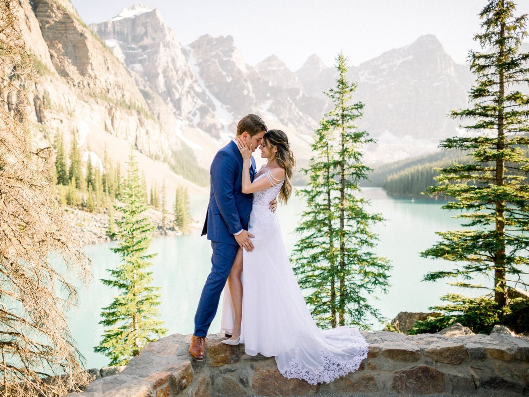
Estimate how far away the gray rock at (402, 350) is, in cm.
342.0
